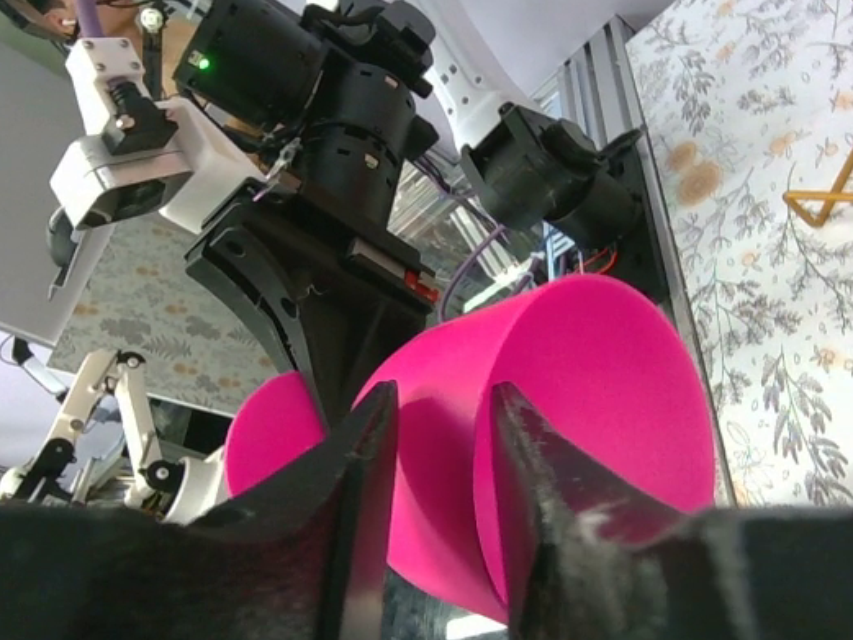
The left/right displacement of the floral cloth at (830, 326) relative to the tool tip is 22.7 cm right.
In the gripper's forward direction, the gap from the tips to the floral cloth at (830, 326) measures 15.4 cm.
